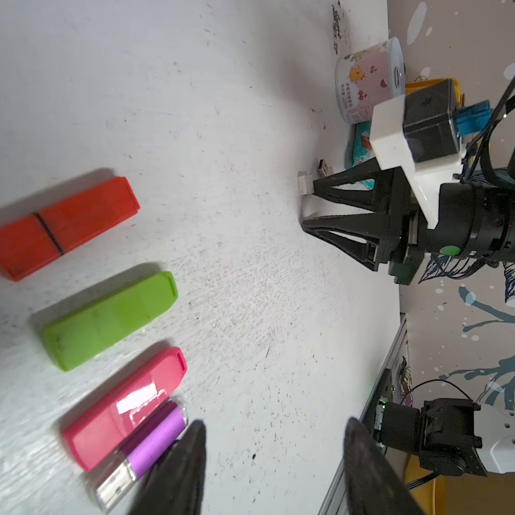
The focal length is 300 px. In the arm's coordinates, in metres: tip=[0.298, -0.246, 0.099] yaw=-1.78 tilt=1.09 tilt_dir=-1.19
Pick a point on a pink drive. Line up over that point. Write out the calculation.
Pink drive: at (125, 407)
Where the gripper would land: (131, 386)
Gap right in the image ≈ -0.002 m
Gap up in the image ≈ -0.008 m
Image right, in the arm's axes = (cos(yaw), sin(yaw)) = (cos(-1.78), sin(-1.78)) = (-0.208, -0.978)
Image up, in the arm's axes = (-sin(yaw), cos(yaw)) = (0.978, -0.208)
Move = gap right × image right + gap up × image up = -0.002 × (-0.208, -0.978) + (-0.008) × (0.978, -0.208) = (-0.007, 0.004) m
New position = tip + move = (0.298, -0.246) + (-0.007, 0.004) = (0.291, -0.242) m
Distance to move = √((-0.007)² + 0.004²) = 0.008 m
Lined up already (within 0.02 m)? 0.008 < 0.02, so yes
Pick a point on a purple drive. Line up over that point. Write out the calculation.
Purple drive: at (148, 444)
Where the gripper would land: (131, 386)
Gap right in the image ≈ 0.010 m
Gap up in the image ≈ -0.029 m
Image right, in the arm's axes = (cos(yaw), sin(yaw)) = (cos(-1.78), sin(-1.78)) = (-0.208, -0.978)
Image up, in the arm's axes = (-sin(yaw), cos(yaw)) = (0.978, -0.208)
Move = gap right × image right + gap up × image up = 0.010 × (-0.208, -0.978) + (-0.029) × (0.978, -0.208) = (-0.030, -0.004) m
New position = tip + move = (0.298, -0.246) + (-0.030, -0.004) = (0.268, -0.250) m
Distance to move = √((-0.030)² + (-0.004)²) = 0.030 m
Lined up already (within 0.02 m)? 0.030 ≥ 0.02, so no
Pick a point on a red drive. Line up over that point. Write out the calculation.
Red drive: at (59, 229)
Where the gripper would land: (131, 386)
Gap right in the image ≈ -0.032 m
Gap up in the image ≈ 0.063 m
Image right, in the arm's axes = (cos(yaw), sin(yaw)) = (cos(-1.78), sin(-1.78)) = (-0.208, -0.978)
Image up, in the arm's axes = (-sin(yaw), cos(yaw)) = (0.978, -0.208)
Move = gap right × image right + gap up × image up = -0.032 × (-0.208, -0.978) + 0.063 × (0.978, -0.208) = (0.068, 0.018) m
New position = tip + move = (0.298, -0.246) + (0.068, 0.018) = (0.366, -0.228) m
Distance to move = √(0.068² + 0.018²) = 0.070 m
Lined up already (within 0.02 m)? 0.070 ≥ 0.02, so no
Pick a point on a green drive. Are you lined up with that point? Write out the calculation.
Green drive: at (110, 320)
Where the gripper would land: (131, 386)
Gap right in the image ≈ -0.011 m
Gap up in the image ≈ 0.029 m
Image right, in the arm's axes = (cos(yaw), sin(yaw)) = (cos(-1.78), sin(-1.78)) = (-0.208, -0.978)
Image up, in the arm's axes = (-sin(yaw), cos(yaw)) = (0.978, -0.208)
Move = gap right × image right + gap up × image up = -0.011 × (-0.208, -0.978) + 0.029 × (0.978, -0.208) = (0.031, 0.005) m
New position = tip + move = (0.298, -0.246) + (0.031, 0.005) = (0.329, -0.241) m
Distance to move = √(0.031² + 0.005²) = 0.031 m
Lined up (within 0.02 m)? 0.031 ≥ 0.02, so no
